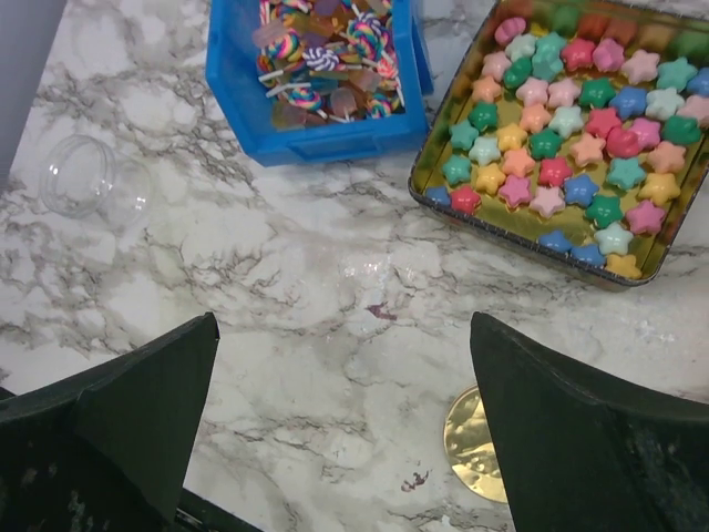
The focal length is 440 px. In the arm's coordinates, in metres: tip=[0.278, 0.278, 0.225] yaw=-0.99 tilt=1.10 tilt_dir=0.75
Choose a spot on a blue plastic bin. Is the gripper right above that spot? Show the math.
Blue plastic bin: pixel (233, 77)
Going straight down, the gripper lands at: (438, 344)
Offset right in the picture: about -0.128 m
Offset up in the picture: about 0.201 m
Picture right, in the arm's axes = (cos(yaw), sin(yaw)) = (cos(-0.99), sin(-0.99)) = (0.549, -0.836)
Picture up, in the arm's axes = (-sin(yaw), cos(yaw)) = (0.836, 0.549)
Move = offset right * picture right + offset up * picture up = -0.128 * (0.549, -0.836) + 0.201 * (0.836, 0.549) = (0.098, 0.217) m
Target = tip + move = (0.278, 0.278) + (0.098, 0.217) = (0.376, 0.495) m
Distance to move = sqrt(0.098^2 + 0.217^2) = 0.238 m
Lined up (within 0.02 m)? 0.238 >= 0.02, so no
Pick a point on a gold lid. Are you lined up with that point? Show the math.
Gold lid: pixel (466, 437)
Going straight down, the gripper lands at: (438, 344)
Offset right in the picture: about 0.019 m
Offset up in the picture: about -0.068 m
Picture right, in the arm's axes = (cos(yaw), sin(yaw)) = (cos(-0.99), sin(-0.99)) = (0.549, -0.836)
Picture up, in the arm's axes = (-sin(yaw), cos(yaw)) = (0.836, 0.549)
Move = offset right * picture right + offset up * picture up = 0.019 * (0.549, -0.836) + (-0.068) * (0.836, 0.549) = (-0.046, -0.053) m
Target = tip + move = (0.278, 0.278) + (-0.046, -0.053) = (0.232, 0.225) m
Distance to move = sqrt((-0.046)^2 + (-0.053)^2) = 0.070 m
Lined up (within 0.02 m)? 0.070 >= 0.02, so no
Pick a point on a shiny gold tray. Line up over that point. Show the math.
Shiny gold tray: pixel (670, 36)
Going straight down, the gripper lands at: (438, 344)
Offset right in the picture: about 0.176 m
Offset up in the picture: about 0.203 m
Picture right, in the arm's axes = (cos(yaw), sin(yaw)) = (cos(-0.99), sin(-0.99)) = (0.549, -0.836)
Picture up, in the arm's axes = (-sin(yaw), cos(yaw)) = (0.836, 0.549)
Move = offset right * picture right + offset up * picture up = 0.176 * (0.549, -0.836) + 0.203 * (0.836, 0.549) = (0.266, -0.036) m
Target = tip + move = (0.278, 0.278) + (0.266, -0.036) = (0.544, 0.242) m
Distance to move = sqrt(0.266^2 + (-0.036)^2) = 0.268 m
Already lined up (within 0.02 m)? 0.268 >= 0.02, so no
